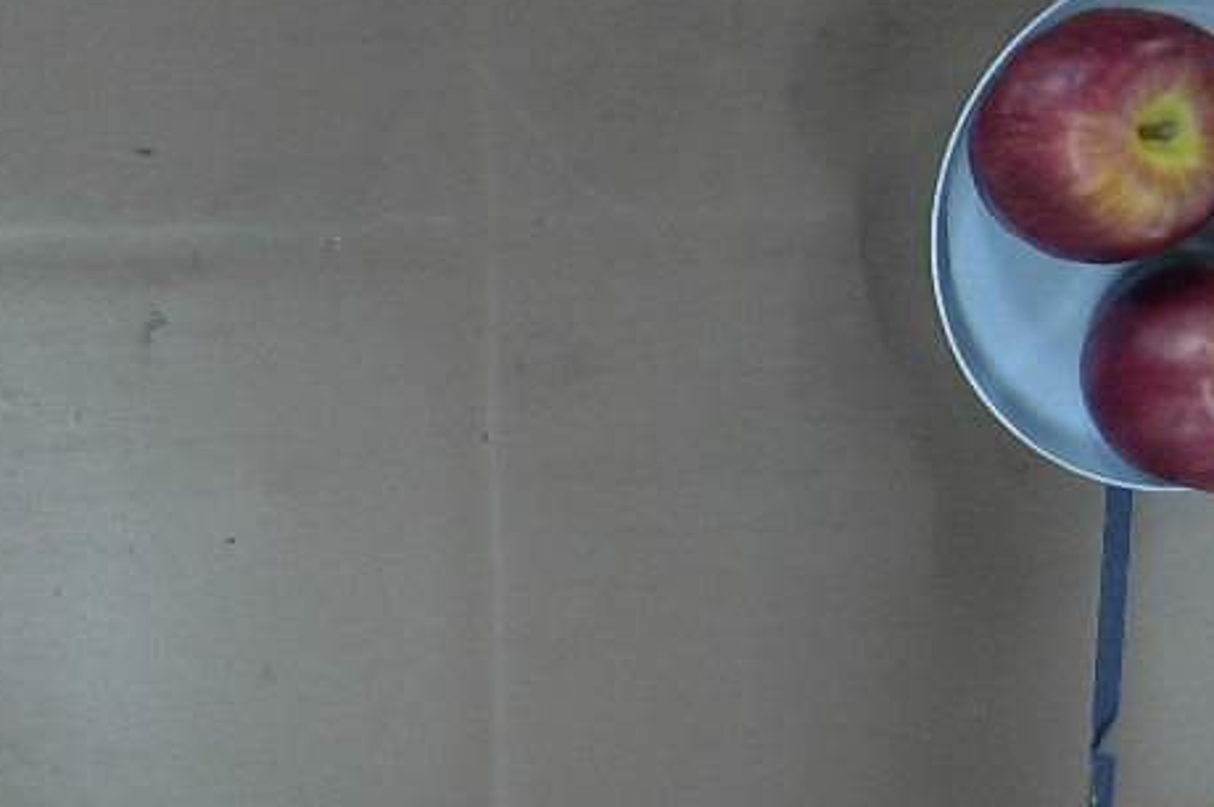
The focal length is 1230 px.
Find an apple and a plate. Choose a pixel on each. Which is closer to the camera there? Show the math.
Apple: at (1112, 125), depth ≈ 36.8 cm
Plate: at (1017, 304), depth ≈ 44.3 cm
Compare the depths: 36.8 < 44.3
Closer to the camera: apple
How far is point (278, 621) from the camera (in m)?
0.460
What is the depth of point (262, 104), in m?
0.430
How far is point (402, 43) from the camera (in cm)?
42.8
